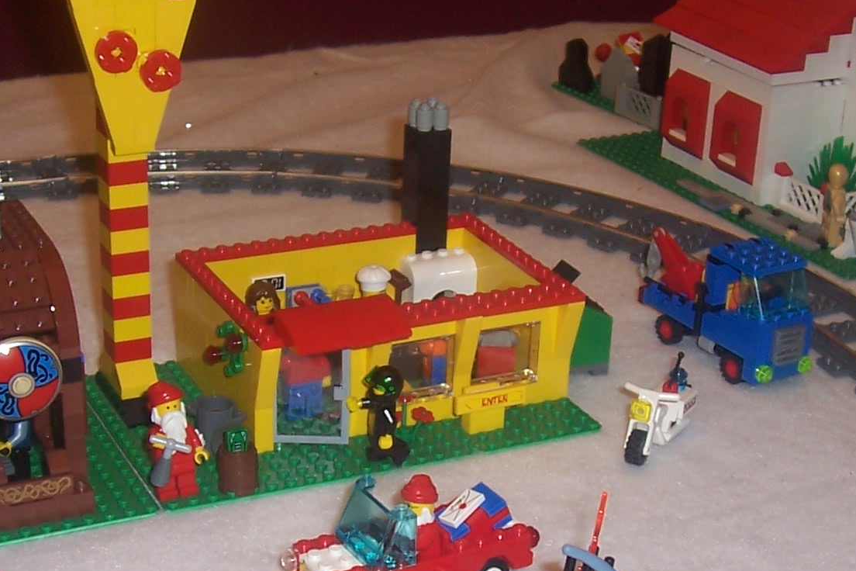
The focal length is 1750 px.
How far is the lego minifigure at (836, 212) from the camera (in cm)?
93.8
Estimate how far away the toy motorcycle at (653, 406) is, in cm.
72.2
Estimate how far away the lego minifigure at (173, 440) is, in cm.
66.2
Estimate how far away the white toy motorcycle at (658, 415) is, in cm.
72.2
